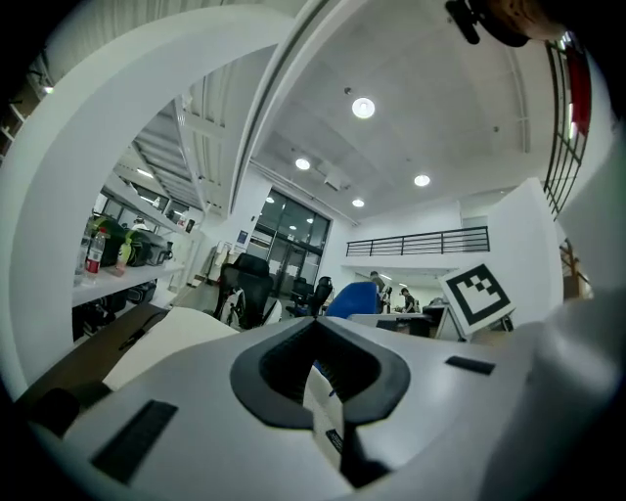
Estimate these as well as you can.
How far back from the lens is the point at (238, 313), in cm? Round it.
The point at (238, 313) sits about 94 centimetres away.

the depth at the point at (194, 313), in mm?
194 millimetres from the camera.

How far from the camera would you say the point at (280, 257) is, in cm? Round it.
The point at (280, 257) sits about 617 centimetres away.

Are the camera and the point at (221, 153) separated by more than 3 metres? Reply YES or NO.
NO

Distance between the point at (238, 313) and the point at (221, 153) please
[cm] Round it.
Around 216 centimetres.

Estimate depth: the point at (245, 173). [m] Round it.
The depth is 5.29 metres.

